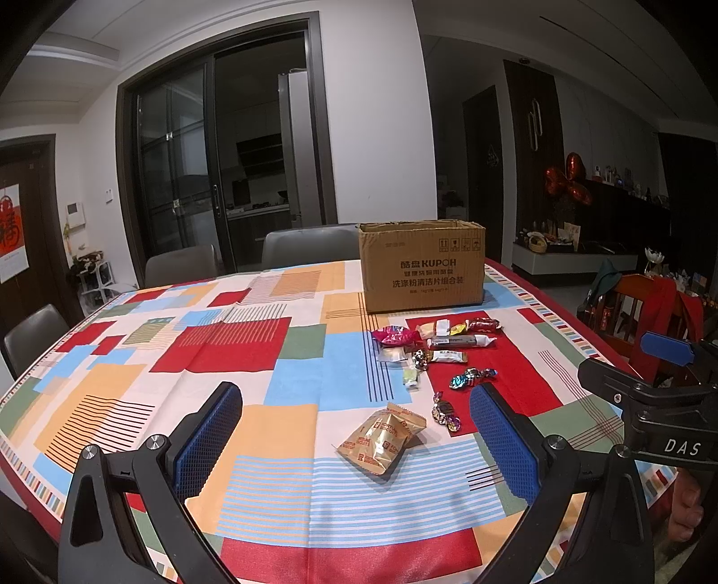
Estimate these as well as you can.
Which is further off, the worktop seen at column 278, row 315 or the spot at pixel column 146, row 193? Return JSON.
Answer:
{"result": "spot at pixel column 146, row 193"}
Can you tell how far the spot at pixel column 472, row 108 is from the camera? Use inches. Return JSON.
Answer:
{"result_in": 100}
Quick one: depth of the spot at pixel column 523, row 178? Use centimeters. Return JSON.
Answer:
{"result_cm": 206}
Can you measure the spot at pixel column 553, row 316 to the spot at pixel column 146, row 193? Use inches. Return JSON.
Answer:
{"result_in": 91}
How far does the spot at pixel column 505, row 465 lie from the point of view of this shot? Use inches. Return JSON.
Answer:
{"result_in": 3}
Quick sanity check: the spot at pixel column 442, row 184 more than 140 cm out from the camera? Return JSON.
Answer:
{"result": true}
